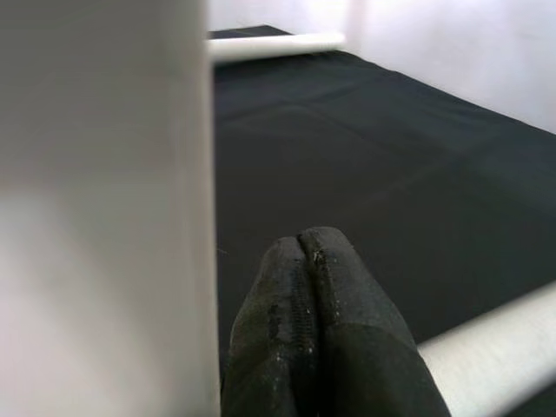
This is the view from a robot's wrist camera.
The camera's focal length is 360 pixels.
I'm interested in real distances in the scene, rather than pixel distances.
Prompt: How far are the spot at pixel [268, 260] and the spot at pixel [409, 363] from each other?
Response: around 1.4 in

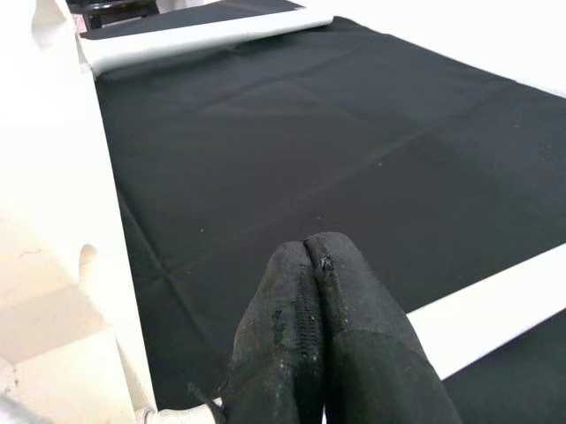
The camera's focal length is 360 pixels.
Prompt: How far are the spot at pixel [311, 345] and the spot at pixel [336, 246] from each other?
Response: around 1.0 in

